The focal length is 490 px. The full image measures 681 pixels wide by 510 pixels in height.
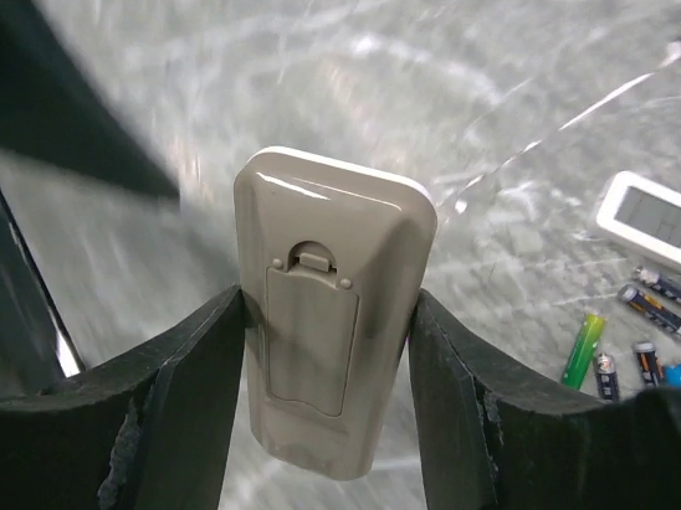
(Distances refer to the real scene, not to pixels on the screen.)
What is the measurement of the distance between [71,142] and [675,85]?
321 mm

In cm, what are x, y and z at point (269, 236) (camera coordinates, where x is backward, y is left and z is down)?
(-12.0, 1.7, -0.5)

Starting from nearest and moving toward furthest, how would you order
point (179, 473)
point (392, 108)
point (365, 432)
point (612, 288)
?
point (179, 473)
point (365, 432)
point (612, 288)
point (392, 108)

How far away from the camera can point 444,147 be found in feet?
0.98

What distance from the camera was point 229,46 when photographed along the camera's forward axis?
1.057 ft

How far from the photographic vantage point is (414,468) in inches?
11.12

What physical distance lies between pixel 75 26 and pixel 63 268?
0.564ft

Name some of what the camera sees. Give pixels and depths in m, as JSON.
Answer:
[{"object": "batteries", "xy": [649, 365], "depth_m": 0.264}, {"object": "counter", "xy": [496, 68], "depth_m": 0.298}, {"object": "remote control", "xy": [334, 242], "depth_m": 0.114}]

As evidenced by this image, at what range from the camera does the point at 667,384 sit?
0.862 feet

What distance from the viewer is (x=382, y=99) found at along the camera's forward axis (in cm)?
30.5

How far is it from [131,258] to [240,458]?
14.3 centimetres

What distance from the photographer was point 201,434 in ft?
0.34

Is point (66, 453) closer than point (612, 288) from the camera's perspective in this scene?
Yes

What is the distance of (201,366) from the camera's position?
10.4 centimetres

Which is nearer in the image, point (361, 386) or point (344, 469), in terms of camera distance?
point (361, 386)

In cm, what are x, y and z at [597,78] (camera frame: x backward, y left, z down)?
(-29.0, -15.6, -10.7)

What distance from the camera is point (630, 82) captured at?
287 mm

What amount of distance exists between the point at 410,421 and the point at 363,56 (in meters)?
0.23
